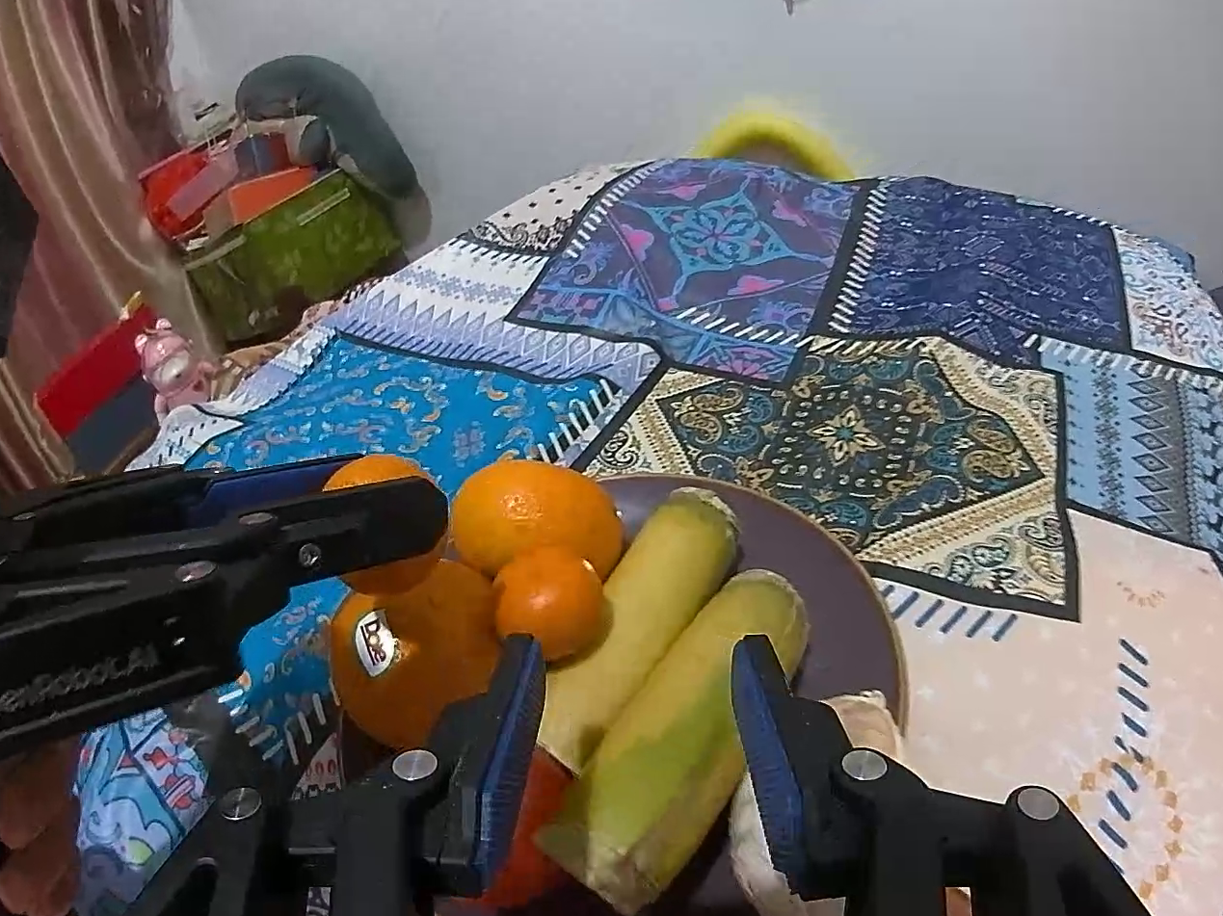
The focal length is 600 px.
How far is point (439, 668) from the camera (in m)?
0.161
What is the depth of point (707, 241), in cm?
41.0
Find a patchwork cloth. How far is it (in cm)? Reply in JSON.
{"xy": [1012, 403], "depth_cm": 26.6}
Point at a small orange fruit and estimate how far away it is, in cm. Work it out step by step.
Position in the image: (545, 590)
Endpoints: (550, 546), (550, 661)
Size in pixels = 661 - 546 = 115 px
Actual size ≈ 3.5 cm
Depth = focal length · actual size / size in pixels = 600 · 3.5 / 115 = 18.3 cm
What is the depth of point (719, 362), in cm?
34.7
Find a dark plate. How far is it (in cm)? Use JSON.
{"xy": [851, 655], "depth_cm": 18.0}
